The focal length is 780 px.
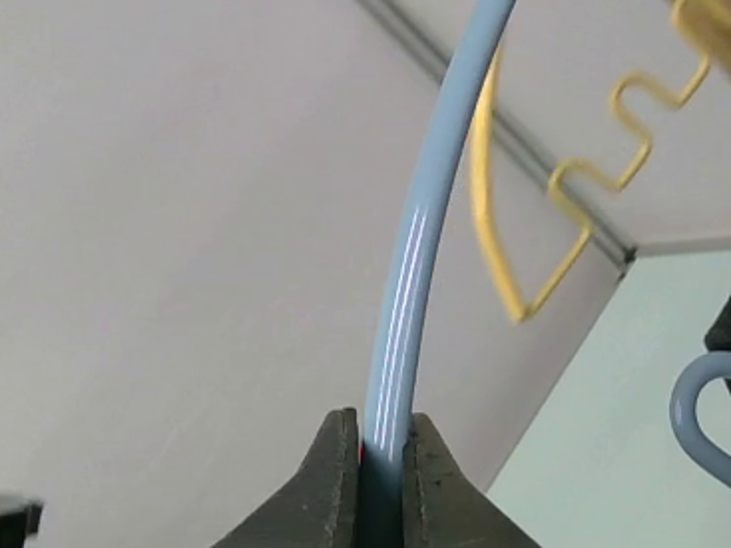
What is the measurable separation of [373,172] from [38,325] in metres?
0.414

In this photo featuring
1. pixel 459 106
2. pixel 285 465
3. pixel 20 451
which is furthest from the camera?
pixel 285 465

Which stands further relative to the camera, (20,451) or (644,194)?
(644,194)

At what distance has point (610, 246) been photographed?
3.480ft

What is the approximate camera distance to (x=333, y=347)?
3.043 feet

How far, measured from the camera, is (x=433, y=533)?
0.276ft

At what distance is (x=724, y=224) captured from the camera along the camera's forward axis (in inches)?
35.34

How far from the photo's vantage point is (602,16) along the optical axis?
75.7 centimetres

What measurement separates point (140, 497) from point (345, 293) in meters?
0.327

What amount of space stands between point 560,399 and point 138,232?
536 millimetres

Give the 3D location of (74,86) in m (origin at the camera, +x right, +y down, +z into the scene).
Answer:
(-0.303, -0.194, 0.837)

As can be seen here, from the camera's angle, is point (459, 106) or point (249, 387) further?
point (249, 387)

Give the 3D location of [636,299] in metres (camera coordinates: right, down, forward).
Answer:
(0.344, 0.033, 0.979)

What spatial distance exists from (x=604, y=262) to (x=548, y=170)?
0.517 ft

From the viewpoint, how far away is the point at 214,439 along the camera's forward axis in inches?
34.36

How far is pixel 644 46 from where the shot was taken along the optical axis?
0.754 metres

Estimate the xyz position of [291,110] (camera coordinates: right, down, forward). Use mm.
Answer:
(-84, -187, 920)

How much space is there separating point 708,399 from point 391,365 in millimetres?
727

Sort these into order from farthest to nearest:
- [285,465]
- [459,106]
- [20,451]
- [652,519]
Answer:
[285,465] > [20,451] > [652,519] > [459,106]

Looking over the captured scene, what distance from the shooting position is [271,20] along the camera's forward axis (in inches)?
36.00

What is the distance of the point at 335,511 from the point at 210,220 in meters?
0.813

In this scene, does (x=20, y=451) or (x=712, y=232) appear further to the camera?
(x=712, y=232)

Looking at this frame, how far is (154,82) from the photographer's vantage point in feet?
2.840
